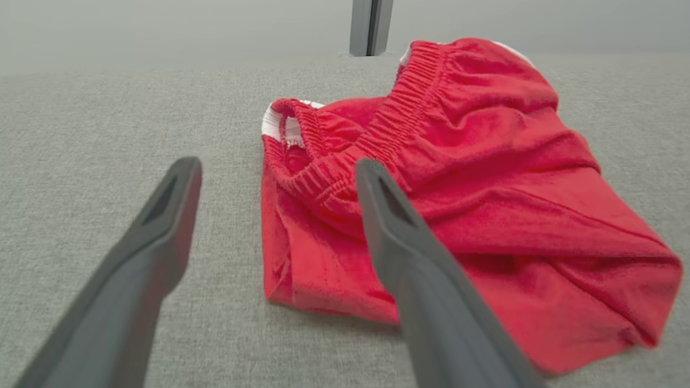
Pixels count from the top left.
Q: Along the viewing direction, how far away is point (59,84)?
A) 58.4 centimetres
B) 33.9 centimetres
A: B
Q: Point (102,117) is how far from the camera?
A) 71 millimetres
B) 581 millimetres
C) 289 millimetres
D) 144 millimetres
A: C
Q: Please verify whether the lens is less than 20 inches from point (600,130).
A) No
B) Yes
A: B
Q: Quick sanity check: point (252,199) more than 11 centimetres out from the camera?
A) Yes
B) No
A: A
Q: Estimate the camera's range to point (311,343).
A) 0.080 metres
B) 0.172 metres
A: B
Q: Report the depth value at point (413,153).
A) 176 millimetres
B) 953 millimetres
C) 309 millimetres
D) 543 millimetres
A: A
